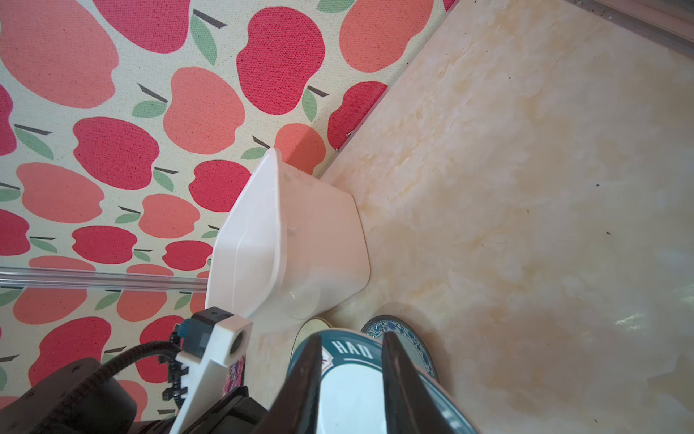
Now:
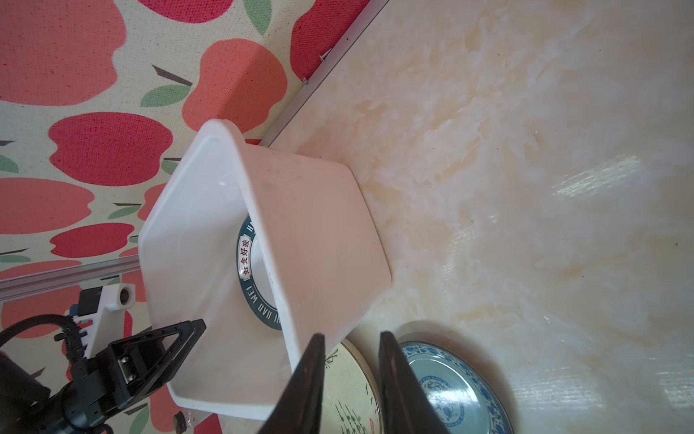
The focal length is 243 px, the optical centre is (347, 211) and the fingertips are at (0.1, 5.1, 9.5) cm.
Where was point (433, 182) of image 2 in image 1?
[398, 197]
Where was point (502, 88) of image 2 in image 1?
[433, 135]
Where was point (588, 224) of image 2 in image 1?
[482, 207]
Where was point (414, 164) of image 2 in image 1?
[388, 188]
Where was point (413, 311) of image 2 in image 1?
[382, 297]
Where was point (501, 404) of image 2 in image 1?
[436, 365]
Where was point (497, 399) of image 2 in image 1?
[433, 362]
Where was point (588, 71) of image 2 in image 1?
[473, 120]
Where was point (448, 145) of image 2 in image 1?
[407, 173]
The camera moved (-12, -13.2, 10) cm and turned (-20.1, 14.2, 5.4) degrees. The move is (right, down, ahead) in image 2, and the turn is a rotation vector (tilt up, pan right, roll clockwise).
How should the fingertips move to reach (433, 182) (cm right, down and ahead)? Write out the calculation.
Same point in image 1: (398, 197)
Lens distortion: small
With the camera's turn undone = (398, 197) rotated by (20.1, -14.2, -5.4) degrees = (332, 105)
Shift in x = 332 - 433 = -101 px
Pixels from centre = 332 - 347 = -15 px
Depth = (focal length * move right - pixels from centre * move ahead) / shift = (243 * (-12) - (-15) * 10) / (-101) = (-2916 - (-150)) / (-101) = -2766 / (-101) = 27.4 cm
Right of the camera ~ 9.7 cm
Down from the camera ~ -3.0 cm
From the fingertips = (right, down, depth) - fingertips = (9.7, -3.0, 27.4) - (0.1, 5.1, 9.5) = (9.6, -8.1, 17.9) cm
Is that point where the fingertips would close? no
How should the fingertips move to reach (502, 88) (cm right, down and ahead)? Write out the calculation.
Same point in image 1: (433, 135)
Lens distortion: small
With the camera's turn undone = (433, 135) rotated by (20.1, -14.2, -5.4) degrees = (366, 26)
Shift in x = 366 - 502 = -136 px
Pixels from centre = 366 - 347 = 19 px
Depth = (focal length * move right - pixels from centre * move ahead) / shift = (243 * (-12) - 19 * 10) / (-136) = (-2916 - 190) / (-136) = -3106 / (-136) = 22.8 cm
Right of the camera ~ 14.5 cm
Down from the camera ~ -10.8 cm
From the fingertips = (right, down, depth) - fingertips = (14.5, -10.8, 22.8) - (0.1, 5.1, 9.5) = (14.4, -15.9, 13.3) cm
Is that point where the fingertips would close? no
